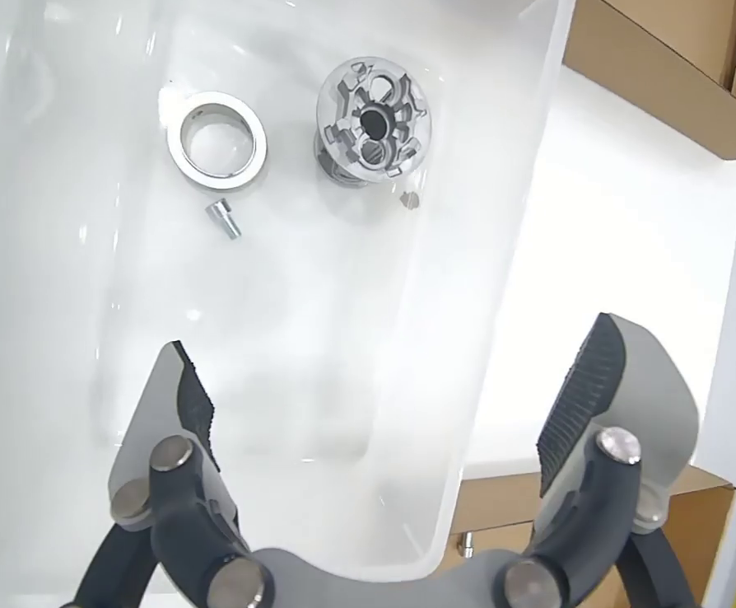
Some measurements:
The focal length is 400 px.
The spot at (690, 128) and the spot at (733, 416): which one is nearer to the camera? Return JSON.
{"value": "spot at (690, 128)"}

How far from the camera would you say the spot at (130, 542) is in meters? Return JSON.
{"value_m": 0.081}

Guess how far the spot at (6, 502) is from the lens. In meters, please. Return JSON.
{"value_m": 0.190}

